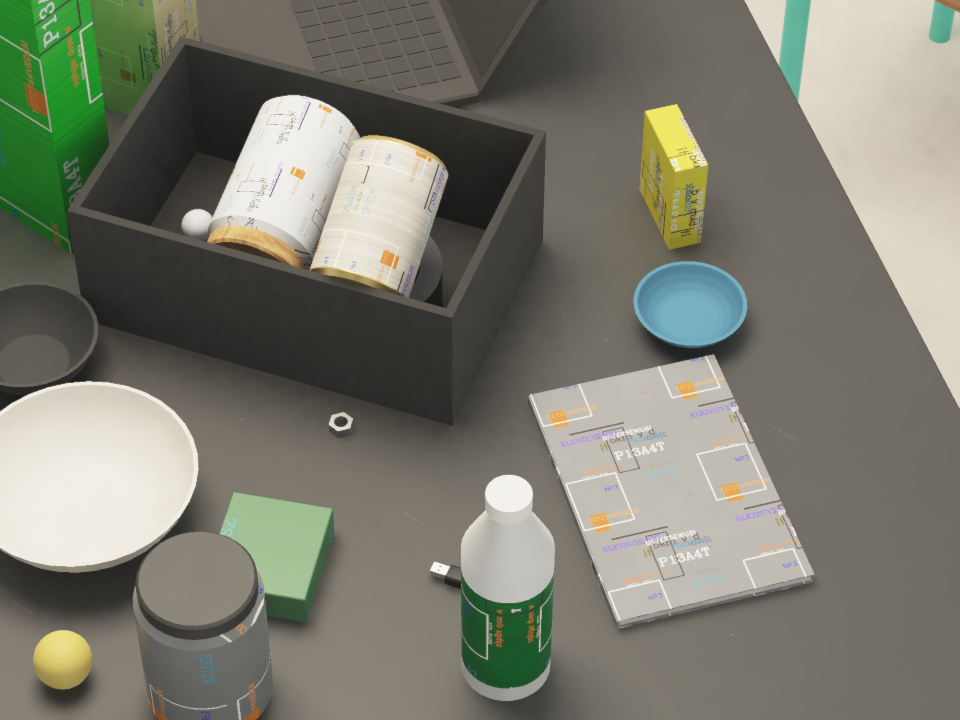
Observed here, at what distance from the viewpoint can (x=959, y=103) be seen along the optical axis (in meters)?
3.422

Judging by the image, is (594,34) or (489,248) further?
(594,34)

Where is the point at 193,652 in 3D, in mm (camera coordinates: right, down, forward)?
(-184, 188, 1751)

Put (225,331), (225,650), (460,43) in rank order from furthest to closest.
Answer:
(460,43) → (225,331) → (225,650)

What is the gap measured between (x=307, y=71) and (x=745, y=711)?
1.980 feet

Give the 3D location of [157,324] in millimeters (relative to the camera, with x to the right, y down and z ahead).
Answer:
(-242, -27, 2051)

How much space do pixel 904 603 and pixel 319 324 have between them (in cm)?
46.3

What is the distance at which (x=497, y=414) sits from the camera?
2021mm

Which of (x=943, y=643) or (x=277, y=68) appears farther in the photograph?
(x=277, y=68)

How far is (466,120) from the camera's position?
205.7 centimetres

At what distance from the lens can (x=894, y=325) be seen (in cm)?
208.0

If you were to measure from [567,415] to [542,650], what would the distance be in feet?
0.775

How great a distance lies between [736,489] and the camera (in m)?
1.963

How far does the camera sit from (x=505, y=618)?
1.782 m

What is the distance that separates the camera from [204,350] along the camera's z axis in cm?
205.4

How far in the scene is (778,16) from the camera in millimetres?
3526

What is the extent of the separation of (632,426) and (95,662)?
0.427 m
